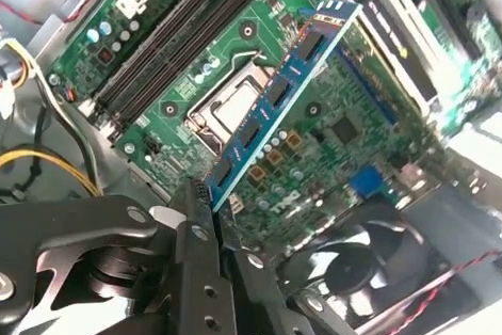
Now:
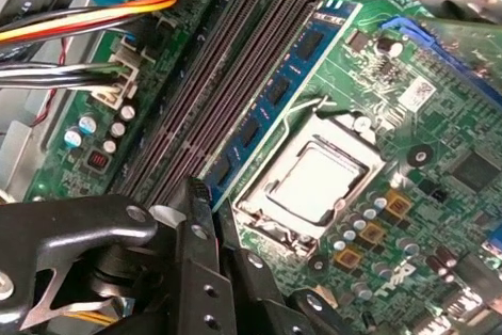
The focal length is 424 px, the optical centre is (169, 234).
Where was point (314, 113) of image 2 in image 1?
[252, 61]
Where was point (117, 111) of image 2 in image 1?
[127, 24]
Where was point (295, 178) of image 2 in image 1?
[232, 103]
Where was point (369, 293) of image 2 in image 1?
[265, 205]
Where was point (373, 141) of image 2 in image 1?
hidden
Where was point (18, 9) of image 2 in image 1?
out of view
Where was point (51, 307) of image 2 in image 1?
on the gripper
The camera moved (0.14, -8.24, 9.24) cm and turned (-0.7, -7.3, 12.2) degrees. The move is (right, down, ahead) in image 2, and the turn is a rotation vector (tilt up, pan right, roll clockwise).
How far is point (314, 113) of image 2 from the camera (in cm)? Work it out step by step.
Same point in image 1: (252, 61)
Lens distortion: small
Corrected for the turn = (252, 61) rotated by (0.7, 7.3, -12.2) degrees = (269, 30)
Shift in y = 30 - 113 = -83 px
Pixels from centre = 30 - 234 = -204 px
Depth = (focal length × move down - pixels from centre × move ahead) / shift = (424 × (-8.24) - (-204) × 9.24) / (-83) = (-3493.76 - (-1884.96)) / (-83) = -1608.8 / (-83) = 19.4 cm
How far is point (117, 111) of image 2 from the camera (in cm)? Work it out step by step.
Same point in image 1: (127, 24)
Lens distortion: small
Corrected for the turn = (127, 24) rotated by (0.7, 7.3, -12.2) degrees = (137, 28)
Shift in y = 28 - 111 = -83 px
Pixels from centre = 28 - 234 = -206 px
Depth = (focal length × move down - pixels from centre × move ahead) / shift = (424 × (-8.24) - (-206) × 9.24) / (-83) = (-3493.76 - (-1903.44)) / (-83) = -1590.32 / (-83) = 19.2 cm
